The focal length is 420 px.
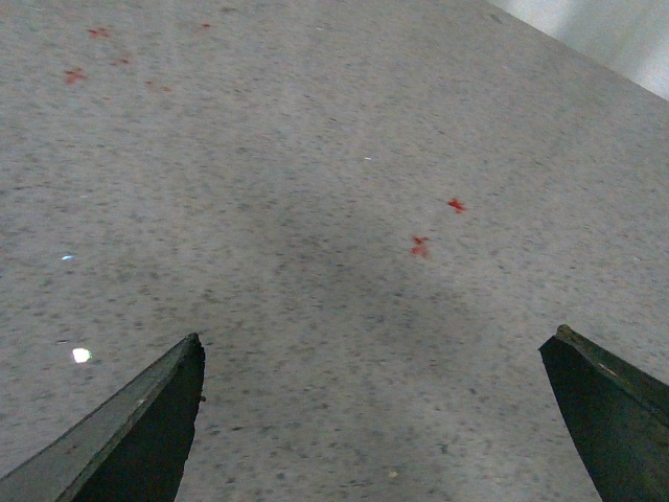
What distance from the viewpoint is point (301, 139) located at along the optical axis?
29.1 centimetres

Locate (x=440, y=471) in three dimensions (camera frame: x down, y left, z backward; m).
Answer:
(0.094, -0.047, -0.182)

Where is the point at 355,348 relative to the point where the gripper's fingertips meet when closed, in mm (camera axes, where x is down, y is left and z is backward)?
(24, -2, -106)

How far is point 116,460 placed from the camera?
67 millimetres

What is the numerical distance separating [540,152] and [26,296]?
36.1 centimetres

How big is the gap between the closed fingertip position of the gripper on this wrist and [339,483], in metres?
0.101

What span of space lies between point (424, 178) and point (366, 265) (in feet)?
0.303

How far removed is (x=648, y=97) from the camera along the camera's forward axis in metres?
0.432

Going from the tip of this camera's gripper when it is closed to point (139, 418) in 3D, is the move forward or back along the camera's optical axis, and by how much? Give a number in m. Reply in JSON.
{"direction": "back", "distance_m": 0.029}

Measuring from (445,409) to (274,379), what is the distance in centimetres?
8.3

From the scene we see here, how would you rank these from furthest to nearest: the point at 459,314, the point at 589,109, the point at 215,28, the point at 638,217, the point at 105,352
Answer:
the point at 589,109 → the point at 215,28 → the point at 638,217 → the point at 459,314 → the point at 105,352

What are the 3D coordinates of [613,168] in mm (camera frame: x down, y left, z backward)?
(-74, -234, -347)

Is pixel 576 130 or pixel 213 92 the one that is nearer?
pixel 213 92

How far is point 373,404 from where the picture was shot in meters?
0.193

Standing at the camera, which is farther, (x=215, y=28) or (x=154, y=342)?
(x=215, y=28)

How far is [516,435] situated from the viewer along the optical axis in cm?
19.8

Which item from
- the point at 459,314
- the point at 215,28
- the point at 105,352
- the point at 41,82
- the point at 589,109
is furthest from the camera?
the point at 589,109

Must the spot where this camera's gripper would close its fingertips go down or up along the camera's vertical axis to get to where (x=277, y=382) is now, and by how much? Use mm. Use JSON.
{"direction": "down", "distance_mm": 36}

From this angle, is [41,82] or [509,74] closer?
[41,82]

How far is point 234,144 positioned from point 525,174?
217mm

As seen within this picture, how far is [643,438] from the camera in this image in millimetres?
73

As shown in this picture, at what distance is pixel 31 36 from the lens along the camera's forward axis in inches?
11.63

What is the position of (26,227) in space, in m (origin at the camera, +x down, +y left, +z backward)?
(-0.015, 0.156, -0.209)

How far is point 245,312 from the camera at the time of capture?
0.208 metres

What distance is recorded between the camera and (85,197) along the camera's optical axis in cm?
22.7

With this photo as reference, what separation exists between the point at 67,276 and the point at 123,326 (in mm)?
39

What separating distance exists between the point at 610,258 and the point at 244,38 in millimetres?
331
